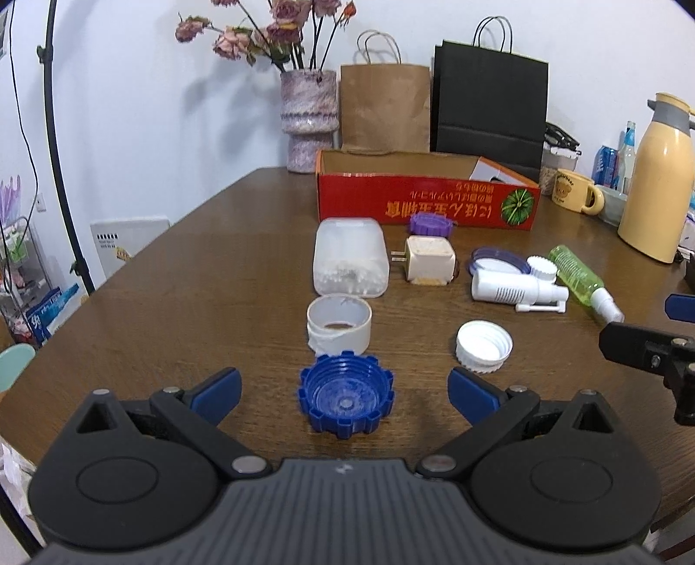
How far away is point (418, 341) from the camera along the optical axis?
23.6 centimetres

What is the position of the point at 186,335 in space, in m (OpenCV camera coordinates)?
(-0.129, 0.036, 0.238)

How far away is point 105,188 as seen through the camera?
0.880 m

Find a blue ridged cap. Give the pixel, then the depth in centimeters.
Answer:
(346, 400), 17.8 centimeters

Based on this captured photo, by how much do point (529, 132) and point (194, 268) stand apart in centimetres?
70.8

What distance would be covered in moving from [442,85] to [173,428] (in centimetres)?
72.5

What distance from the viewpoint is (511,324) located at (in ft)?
0.820

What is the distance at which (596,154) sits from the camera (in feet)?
2.157

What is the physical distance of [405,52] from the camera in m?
0.616

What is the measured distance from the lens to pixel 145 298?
0.920 ft

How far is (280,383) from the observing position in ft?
0.662

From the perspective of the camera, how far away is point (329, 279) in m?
0.273

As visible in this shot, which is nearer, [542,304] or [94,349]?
[94,349]

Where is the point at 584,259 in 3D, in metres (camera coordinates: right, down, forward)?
(0.341, -0.045, 0.372)

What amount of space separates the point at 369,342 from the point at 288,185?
46.6 cm

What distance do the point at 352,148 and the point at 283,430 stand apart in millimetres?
685

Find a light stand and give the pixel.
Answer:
[61,195]

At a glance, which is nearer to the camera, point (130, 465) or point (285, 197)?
point (130, 465)

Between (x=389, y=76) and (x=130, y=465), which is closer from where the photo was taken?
(x=130, y=465)

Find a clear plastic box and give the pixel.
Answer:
(350, 257)

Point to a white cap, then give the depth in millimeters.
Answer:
(483, 346), 215 millimeters

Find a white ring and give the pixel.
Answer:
(339,324)
